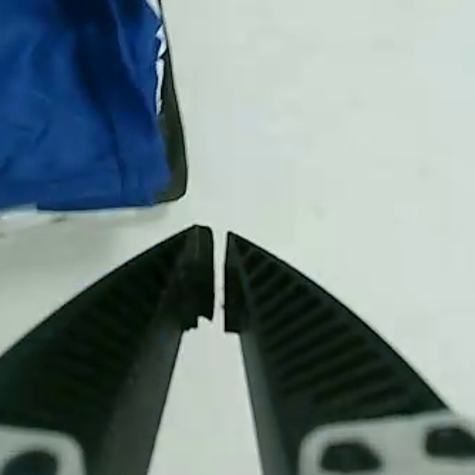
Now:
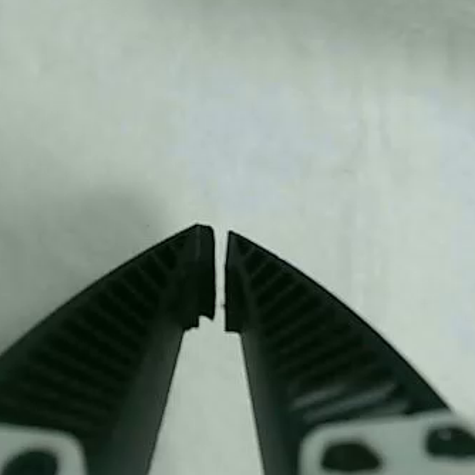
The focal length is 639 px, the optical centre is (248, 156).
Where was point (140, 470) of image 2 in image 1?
on the gripper
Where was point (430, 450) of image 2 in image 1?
on the gripper
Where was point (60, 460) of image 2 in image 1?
on the gripper
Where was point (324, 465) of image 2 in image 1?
on the gripper
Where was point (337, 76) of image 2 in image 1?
out of view
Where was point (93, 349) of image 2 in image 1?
on the gripper
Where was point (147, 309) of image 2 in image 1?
on the gripper
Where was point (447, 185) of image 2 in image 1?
out of view
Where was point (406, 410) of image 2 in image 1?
on the gripper
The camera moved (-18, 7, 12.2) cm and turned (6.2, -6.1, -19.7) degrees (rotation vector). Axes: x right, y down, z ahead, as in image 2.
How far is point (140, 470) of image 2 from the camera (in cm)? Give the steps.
Match in image 1: it moves with the camera, so can't triangulate
Depth by eye ≈ 9.4 cm
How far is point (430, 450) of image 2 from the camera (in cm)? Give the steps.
Match in image 1: it moves with the camera, so can't triangulate
Depth by eye ≈ 7.5 cm
